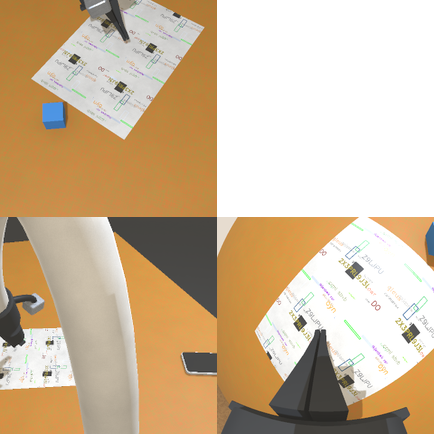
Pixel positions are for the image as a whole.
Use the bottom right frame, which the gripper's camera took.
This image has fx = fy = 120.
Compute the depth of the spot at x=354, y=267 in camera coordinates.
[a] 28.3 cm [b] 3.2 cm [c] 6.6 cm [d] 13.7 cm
[d] 13.7 cm
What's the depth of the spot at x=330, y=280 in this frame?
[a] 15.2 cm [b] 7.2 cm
[a] 15.2 cm
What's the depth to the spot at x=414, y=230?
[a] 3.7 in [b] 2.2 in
[a] 3.7 in
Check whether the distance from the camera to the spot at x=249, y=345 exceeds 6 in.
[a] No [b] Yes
[b] Yes
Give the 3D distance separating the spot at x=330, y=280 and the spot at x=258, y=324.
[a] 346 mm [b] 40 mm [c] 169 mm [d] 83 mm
[c] 169 mm
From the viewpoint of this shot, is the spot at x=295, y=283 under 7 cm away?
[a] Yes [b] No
[b] No
